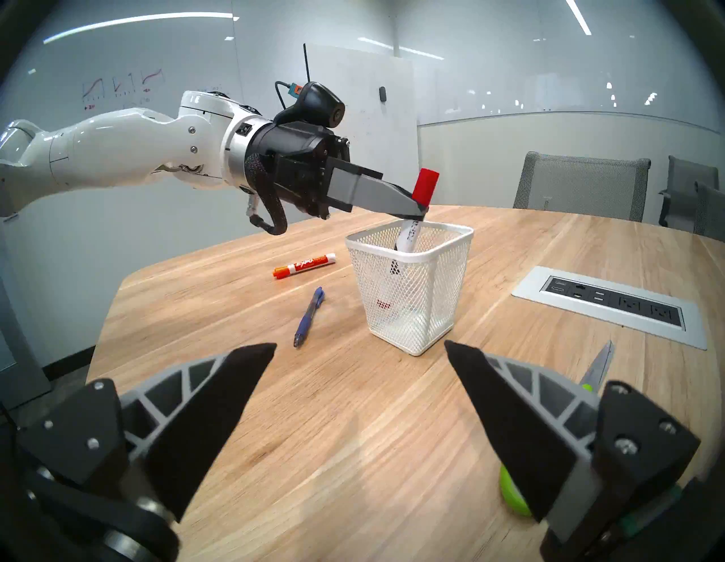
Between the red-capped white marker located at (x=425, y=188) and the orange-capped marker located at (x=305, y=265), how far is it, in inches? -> About 12.5 in.
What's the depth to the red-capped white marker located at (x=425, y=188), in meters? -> About 0.230 m.
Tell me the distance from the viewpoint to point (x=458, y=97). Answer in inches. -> About 93.2 in.
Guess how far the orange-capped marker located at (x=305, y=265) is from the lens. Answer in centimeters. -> About 50.2 cm.
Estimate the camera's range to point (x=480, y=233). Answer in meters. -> About 0.621 m.
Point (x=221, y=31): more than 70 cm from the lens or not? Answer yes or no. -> Yes.
